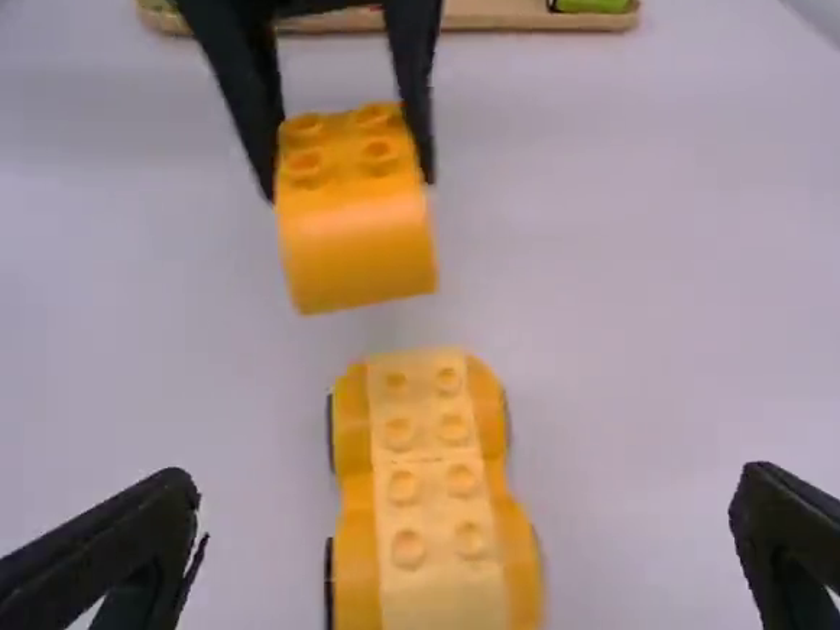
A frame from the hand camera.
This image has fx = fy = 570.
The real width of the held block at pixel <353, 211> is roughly 31 mm.
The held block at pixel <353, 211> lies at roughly 119 mm from the camera.
